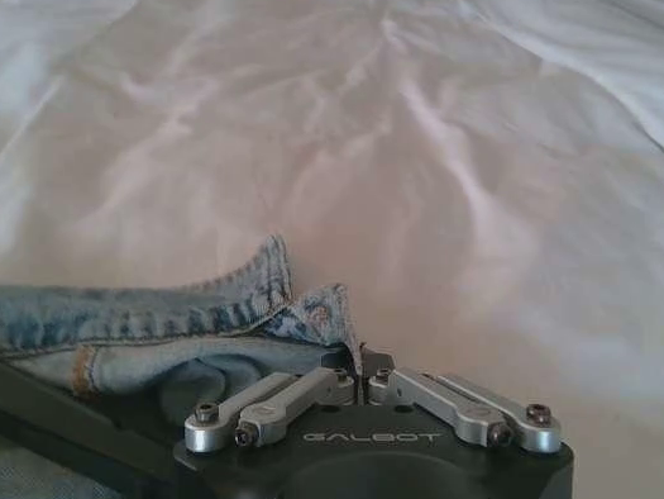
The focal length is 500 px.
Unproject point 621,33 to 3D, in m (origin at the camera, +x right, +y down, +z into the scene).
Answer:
(0.376, -0.280, 0.631)

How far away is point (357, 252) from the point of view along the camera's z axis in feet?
1.050

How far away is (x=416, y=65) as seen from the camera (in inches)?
25.15

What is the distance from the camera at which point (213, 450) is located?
0.114m

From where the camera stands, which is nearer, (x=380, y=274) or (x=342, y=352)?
(x=342, y=352)

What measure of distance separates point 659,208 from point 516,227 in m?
0.130

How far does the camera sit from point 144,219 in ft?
1.069

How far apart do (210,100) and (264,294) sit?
290mm

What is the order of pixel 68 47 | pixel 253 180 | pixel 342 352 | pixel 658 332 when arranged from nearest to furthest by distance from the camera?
1. pixel 342 352
2. pixel 658 332
3. pixel 253 180
4. pixel 68 47

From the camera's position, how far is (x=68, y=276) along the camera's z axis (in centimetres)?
28.5

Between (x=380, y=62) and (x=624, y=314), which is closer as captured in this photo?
(x=624, y=314)

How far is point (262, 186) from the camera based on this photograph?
1.197ft

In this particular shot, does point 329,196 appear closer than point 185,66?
Yes

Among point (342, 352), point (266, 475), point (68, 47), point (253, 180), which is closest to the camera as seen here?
point (266, 475)

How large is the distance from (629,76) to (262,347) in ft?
1.748

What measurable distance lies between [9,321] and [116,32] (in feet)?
1.547

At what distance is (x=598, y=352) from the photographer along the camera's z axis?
0.896ft

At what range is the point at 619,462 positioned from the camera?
227 millimetres

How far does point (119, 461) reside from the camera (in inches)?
6.36

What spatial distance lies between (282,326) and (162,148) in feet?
0.769

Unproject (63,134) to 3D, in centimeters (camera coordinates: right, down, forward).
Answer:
(-22.0, -9.4, 39.9)

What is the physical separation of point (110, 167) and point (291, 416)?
307 mm

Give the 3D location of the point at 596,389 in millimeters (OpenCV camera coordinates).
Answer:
(138, 73, 256)
